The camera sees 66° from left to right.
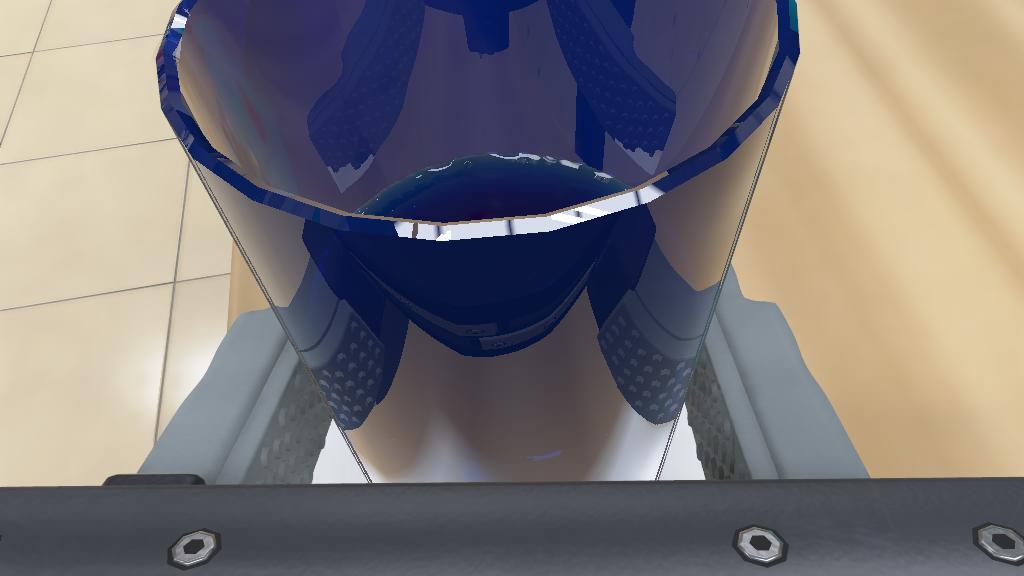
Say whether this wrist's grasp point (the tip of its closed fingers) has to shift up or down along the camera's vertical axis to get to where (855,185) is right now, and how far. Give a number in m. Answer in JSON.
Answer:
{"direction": "up", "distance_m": 0.029}

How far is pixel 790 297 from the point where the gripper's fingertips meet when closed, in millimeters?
92

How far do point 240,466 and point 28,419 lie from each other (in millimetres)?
1352

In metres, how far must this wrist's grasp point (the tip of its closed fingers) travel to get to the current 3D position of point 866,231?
0.122

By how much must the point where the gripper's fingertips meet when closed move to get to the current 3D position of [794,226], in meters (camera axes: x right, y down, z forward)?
(0.083, -0.016, 0.067)

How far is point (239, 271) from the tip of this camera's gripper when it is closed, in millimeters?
103

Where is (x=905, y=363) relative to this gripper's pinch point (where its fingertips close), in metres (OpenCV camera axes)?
(0.100, 0.021, 0.036)

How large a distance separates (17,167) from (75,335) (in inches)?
19.99

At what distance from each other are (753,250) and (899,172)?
0.192 feet

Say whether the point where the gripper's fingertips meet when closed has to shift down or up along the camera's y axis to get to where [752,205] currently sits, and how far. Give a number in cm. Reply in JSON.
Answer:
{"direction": "up", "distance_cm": 2.3}

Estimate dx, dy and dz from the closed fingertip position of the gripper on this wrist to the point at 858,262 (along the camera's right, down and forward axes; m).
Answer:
(0.097, -0.005, 0.057)

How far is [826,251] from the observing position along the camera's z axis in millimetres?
224

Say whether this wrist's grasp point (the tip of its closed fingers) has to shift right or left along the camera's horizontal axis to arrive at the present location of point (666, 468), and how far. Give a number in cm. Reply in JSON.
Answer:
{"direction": "right", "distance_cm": 3.5}

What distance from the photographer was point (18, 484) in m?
1.160

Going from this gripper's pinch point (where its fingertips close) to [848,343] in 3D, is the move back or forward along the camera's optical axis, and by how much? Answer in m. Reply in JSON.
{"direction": "forward", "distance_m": 0.041}

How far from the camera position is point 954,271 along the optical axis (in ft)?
0.714

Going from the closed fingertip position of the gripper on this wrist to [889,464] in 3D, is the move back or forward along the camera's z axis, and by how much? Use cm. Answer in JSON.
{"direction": "forward", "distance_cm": 1.9}

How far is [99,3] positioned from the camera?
78.17 inches

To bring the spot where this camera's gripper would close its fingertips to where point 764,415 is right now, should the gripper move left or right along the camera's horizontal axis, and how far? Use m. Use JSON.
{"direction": "right", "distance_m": 0.033}

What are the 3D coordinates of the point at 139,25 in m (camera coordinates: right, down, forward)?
(-0.906, -0.638, 1.914)
